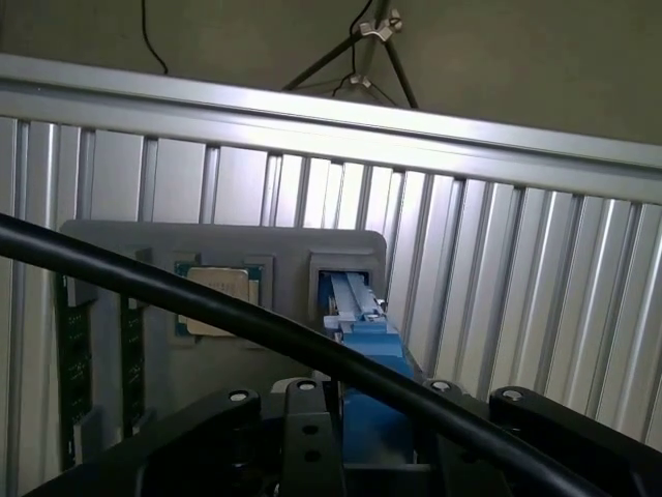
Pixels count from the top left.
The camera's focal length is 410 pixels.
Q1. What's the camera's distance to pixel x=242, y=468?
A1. It's 3.9 inches away.

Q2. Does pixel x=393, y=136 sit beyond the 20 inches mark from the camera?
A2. nope

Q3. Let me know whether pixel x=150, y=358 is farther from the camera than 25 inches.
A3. nope

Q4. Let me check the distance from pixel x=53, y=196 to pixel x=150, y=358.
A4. Around 4.8 inches, point to point.

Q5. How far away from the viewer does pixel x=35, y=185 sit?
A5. 10.1 inches.

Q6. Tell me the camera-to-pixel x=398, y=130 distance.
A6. Maybe 10.3 inches.

